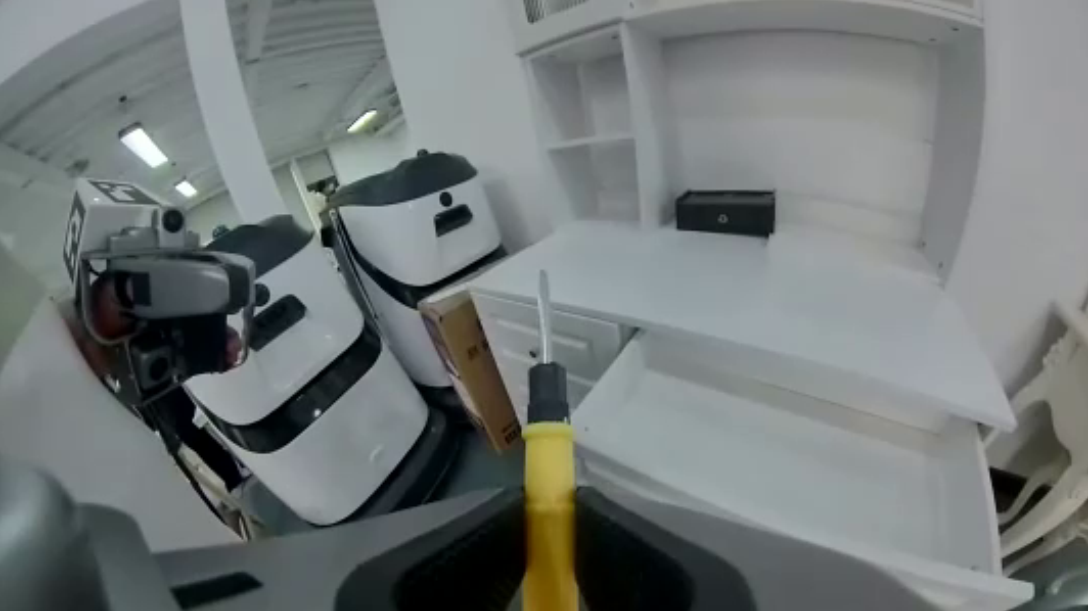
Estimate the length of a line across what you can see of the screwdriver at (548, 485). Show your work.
Physical size ~ 1.9 cm
Edges: (524, 485), (575, 485)
Size in the image = 575 - 524 = 51 px
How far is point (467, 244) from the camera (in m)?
1.036
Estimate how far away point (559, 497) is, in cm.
10.5
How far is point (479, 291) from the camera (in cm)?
66.2
